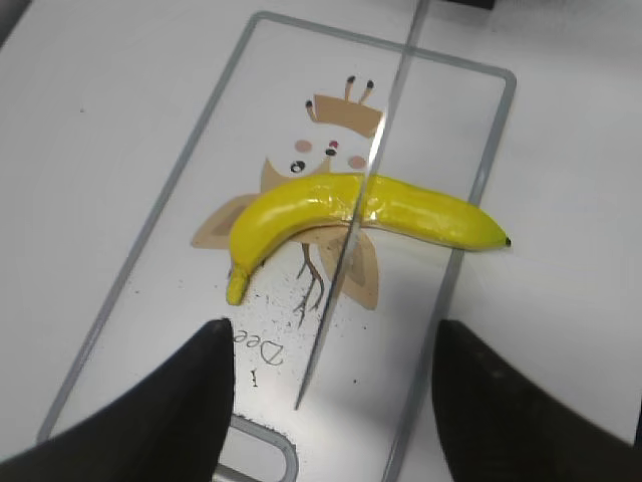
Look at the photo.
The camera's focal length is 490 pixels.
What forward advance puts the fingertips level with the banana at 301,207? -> 20.1 cm
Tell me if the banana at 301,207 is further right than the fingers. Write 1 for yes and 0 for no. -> 0
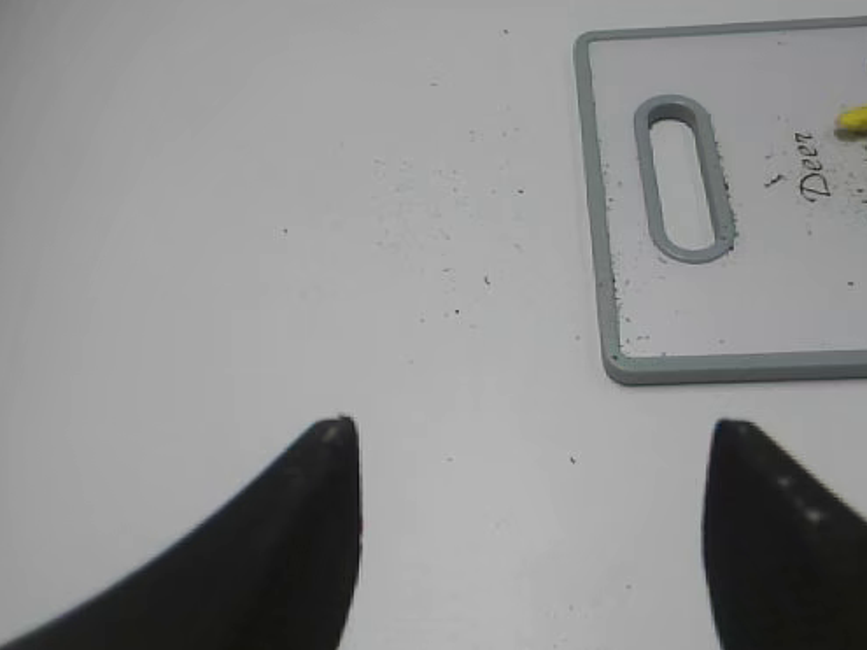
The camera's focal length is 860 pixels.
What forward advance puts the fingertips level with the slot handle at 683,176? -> 31.5 cm
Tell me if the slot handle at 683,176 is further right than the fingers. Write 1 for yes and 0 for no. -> 1
